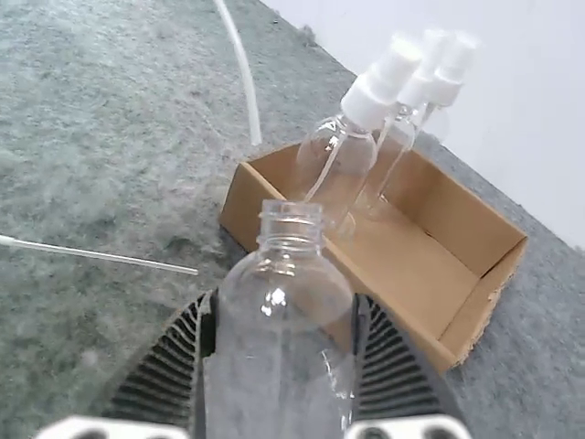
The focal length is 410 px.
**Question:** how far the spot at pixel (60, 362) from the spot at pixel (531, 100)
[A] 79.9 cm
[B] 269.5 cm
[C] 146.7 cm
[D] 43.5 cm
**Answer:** D

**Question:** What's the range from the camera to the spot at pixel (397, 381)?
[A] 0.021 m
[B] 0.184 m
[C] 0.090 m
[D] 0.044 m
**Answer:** C

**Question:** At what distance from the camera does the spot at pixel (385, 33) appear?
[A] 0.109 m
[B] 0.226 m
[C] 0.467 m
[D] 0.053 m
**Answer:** C

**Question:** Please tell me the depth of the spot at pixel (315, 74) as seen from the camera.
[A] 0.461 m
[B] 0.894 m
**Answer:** A

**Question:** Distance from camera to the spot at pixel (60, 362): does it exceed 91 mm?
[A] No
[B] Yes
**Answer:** B

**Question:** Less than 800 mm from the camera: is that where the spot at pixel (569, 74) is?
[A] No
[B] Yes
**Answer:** B

